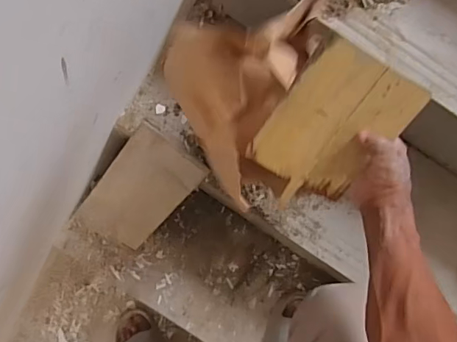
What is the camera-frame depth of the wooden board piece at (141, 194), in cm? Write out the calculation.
Edges: (179, 142), (106, 239)
Real size parallel to the image plane ~ 24.1 cm
Size in pixels = sqrt((179 - 106)**2 + (239 - 142)**2) = 121 px
Focal length ~ 460 px
Depth = focal length * real size / size in pixels = 460 * 24.1 / 121 = 91.6 cm
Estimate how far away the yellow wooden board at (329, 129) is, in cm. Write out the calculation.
Edges: (390, 67), (280, 199)
Real size parallel to the image plane ~ 21.4 cm
Size in pixels = sqrt((390 - 280)**2 + (199 - 67)**2) = 172 px
Depth = focal length * real size / size in pixels = 460 * 21.4 / 172 = 57.2 cm
